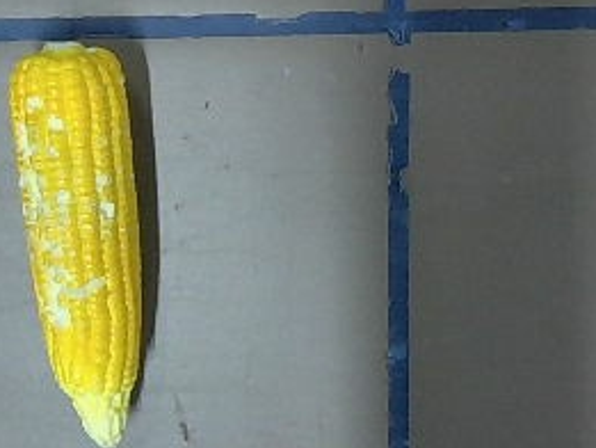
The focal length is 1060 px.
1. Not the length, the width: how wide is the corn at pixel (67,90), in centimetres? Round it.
Maybe 5 centimetres.
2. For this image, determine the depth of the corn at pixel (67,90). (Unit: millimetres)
Roughly 428 millimetres from the viewpoint.
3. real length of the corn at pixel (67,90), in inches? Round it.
Roughly 7 inches.
